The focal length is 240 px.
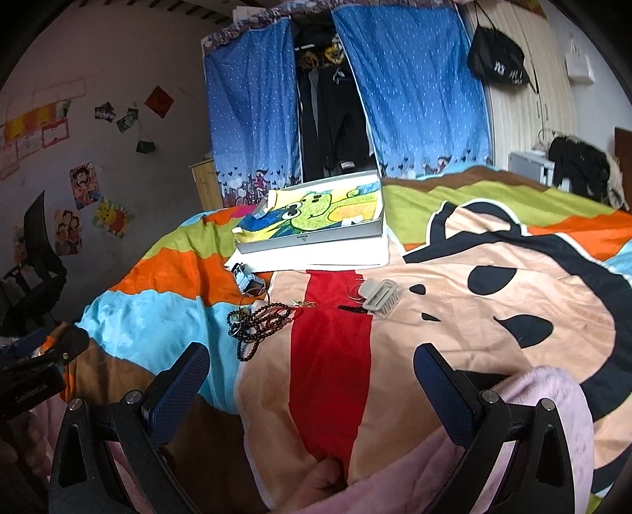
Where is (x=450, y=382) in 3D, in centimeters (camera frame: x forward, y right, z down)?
(7.2, 5.0, 3.9)

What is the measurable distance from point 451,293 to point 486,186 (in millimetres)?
380

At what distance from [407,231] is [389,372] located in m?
0.339

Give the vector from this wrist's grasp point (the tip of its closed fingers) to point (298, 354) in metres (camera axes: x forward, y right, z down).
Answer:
(0.173, -0.019, 0.065)

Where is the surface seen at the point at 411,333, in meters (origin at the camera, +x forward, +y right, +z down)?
(0.285, 0.126, 0.073)

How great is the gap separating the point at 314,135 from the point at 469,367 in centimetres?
131.5

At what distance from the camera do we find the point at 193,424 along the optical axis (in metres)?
0.229

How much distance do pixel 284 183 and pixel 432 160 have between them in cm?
82.8

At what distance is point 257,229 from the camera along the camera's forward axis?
2.090ft

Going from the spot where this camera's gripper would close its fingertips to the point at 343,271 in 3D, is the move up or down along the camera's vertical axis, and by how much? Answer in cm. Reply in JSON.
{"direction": "up", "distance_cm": 4.5}

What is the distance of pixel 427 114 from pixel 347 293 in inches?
43.49

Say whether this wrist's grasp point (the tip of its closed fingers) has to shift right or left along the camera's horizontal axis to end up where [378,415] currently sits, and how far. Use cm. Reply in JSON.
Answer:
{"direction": "right", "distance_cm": 6.6}

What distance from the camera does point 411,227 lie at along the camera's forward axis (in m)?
0.494

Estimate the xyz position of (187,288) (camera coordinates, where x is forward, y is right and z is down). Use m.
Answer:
(0.501, -0.283, 0.028)

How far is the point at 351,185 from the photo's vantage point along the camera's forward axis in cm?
63.5

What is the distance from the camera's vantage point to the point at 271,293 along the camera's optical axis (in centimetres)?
47.9

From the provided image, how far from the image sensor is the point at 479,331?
253 mm

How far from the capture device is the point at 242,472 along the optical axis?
0.190m

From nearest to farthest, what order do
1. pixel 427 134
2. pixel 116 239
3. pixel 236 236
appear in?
pixel 236 236, pixel 427 134, pixel 116 239

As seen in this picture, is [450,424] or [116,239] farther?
[116,239]

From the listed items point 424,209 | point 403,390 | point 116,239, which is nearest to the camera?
point 403,390

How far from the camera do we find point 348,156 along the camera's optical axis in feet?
4.177

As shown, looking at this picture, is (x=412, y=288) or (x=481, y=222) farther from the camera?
(x=481, y=222)

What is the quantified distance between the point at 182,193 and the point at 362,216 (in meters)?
2.499

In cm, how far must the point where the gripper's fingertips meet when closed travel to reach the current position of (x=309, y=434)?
16.0

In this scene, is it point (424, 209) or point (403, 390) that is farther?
point (424, 209)

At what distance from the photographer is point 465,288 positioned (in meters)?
0.352
